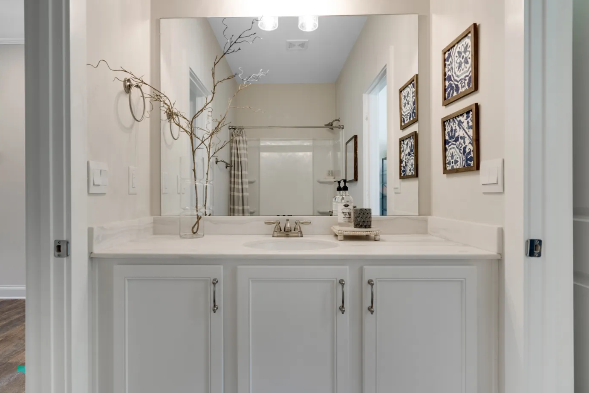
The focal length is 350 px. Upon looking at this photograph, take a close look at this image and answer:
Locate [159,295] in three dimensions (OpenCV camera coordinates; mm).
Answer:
(-497, 363, 1277)

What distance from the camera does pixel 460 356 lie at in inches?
50.7

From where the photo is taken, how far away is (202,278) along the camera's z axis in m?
1.28

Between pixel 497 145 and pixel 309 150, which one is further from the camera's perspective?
pixel 309 150

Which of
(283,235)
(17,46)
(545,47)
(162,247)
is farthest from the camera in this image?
(17,46)

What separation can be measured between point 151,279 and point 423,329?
1.00 meters

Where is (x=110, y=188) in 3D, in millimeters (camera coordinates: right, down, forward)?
(-754, -34, 1409)

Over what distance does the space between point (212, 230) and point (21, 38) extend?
10.1ft

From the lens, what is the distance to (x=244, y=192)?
1904 millimetres

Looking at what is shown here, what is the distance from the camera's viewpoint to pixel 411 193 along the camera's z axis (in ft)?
6.23

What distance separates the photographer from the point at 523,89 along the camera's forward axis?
3.70ft

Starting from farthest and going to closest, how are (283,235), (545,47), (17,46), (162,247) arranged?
(17,46), (283,235), (162,247), (545,47)

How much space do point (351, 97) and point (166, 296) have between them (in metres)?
1.35

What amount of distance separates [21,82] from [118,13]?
263 centimetres

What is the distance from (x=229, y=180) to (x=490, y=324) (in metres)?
1.32

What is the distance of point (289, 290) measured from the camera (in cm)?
128

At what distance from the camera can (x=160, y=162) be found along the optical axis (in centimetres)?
186

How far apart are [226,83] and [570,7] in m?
1.43

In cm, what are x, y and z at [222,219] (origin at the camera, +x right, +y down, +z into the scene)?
(-39, 12, 188)

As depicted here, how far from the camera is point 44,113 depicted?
3.66 feet

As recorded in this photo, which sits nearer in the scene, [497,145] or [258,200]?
[497,145]

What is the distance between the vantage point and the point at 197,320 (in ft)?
4.18

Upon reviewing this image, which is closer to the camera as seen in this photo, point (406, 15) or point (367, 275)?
point (367, 275)
